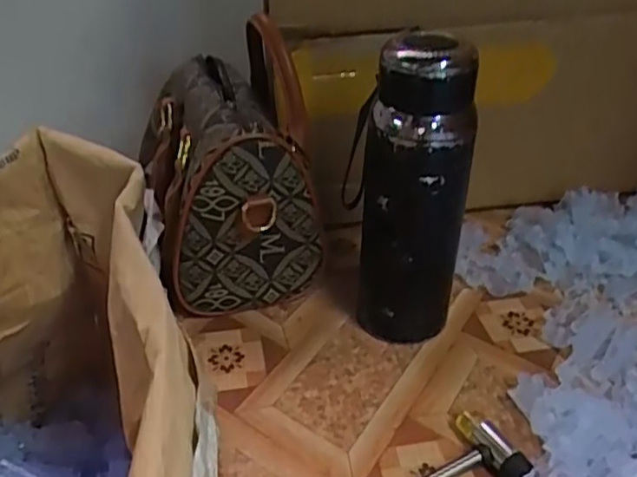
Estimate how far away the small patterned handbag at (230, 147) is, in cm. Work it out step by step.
Opposite edges: (254, 15), (294, 298)
Physical size: about 26.0 cm
Size in the image = sqrt((294 - 254)^2 + (298 - 15)^2) = 286 px
Focal length: about 660 px
Distance = focal length * physical size / size in the image = 660 * 26.0 / 286 = 60.0 cm
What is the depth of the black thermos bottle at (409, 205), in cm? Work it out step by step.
Opposite edges: (431, 31), (380, 338)
Physical size: about 22.8 cm
Size in the image = sqrt((431 - 380)^2 + (338 - 31)^2) = 311 px
Distance = focal length * physical size / size in the image = 660 * 22.8 / 311 = 48.4 cm
